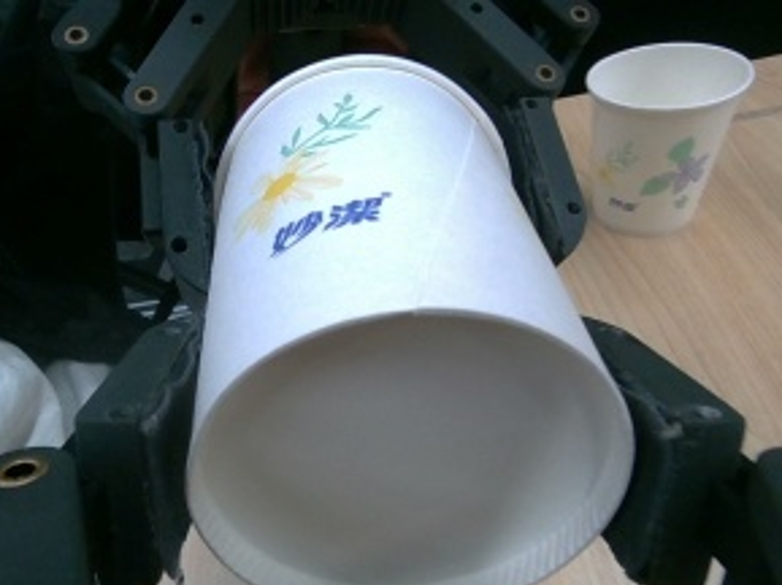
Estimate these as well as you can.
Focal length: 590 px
How long would the cup at x=669, y=88 be if I held it up to a ruler? Reply in plain English.
9.5cm or so.
Let me know the depth of the cup at x=669, y=88. Reply in plain English.
I'd estimate 30.5cm.
